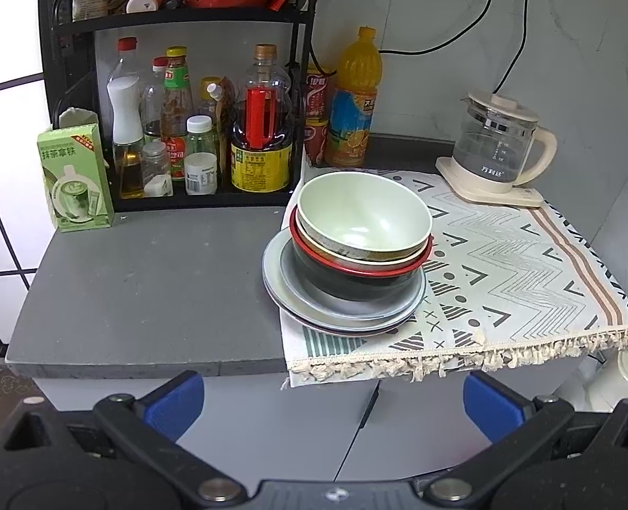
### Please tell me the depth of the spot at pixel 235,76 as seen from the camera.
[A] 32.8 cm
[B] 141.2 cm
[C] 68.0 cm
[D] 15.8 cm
C

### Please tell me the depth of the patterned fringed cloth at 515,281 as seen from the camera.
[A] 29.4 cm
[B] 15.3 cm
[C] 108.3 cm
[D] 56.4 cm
D

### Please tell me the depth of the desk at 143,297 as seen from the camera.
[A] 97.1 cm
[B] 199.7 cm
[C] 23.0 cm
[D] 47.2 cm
D

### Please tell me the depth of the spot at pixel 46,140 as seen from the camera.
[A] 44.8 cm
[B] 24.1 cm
A

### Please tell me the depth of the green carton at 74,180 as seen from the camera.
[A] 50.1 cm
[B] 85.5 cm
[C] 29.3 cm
A

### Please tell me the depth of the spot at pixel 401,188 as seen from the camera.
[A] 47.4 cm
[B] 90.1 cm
A

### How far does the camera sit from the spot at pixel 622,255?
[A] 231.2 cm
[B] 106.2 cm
B

